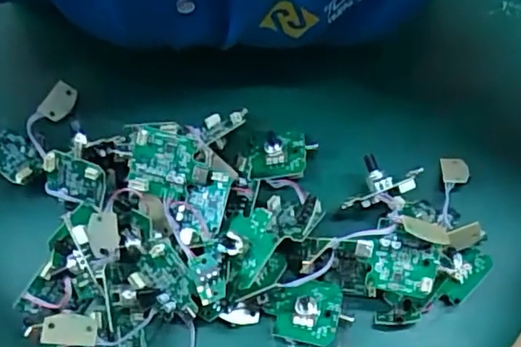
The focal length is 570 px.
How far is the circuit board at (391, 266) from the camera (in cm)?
29.5
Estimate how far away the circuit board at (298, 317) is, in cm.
32.3
